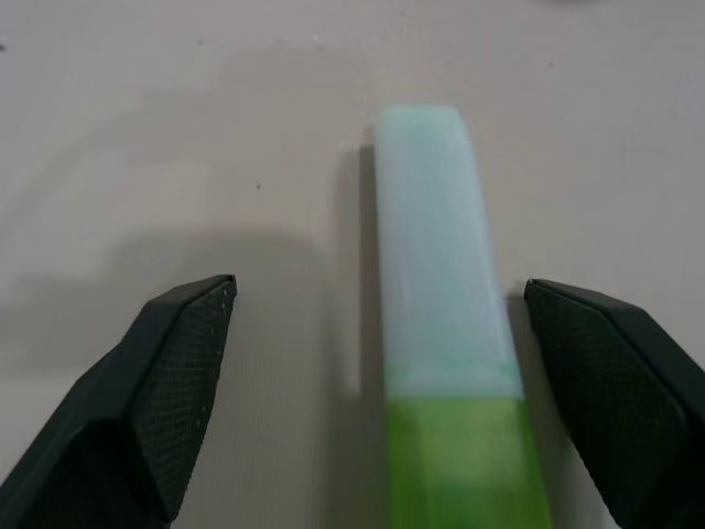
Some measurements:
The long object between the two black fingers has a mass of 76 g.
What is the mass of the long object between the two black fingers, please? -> 76 g
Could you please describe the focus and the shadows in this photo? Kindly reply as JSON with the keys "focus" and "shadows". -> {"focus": "somewhat soft", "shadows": "soft-edged shadows are visible"}
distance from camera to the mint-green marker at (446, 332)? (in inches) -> 3.2
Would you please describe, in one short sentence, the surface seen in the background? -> It is a plain, pale greyish surface with a few small dark specks.
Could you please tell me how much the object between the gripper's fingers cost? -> Sorry, the photo can't show that.
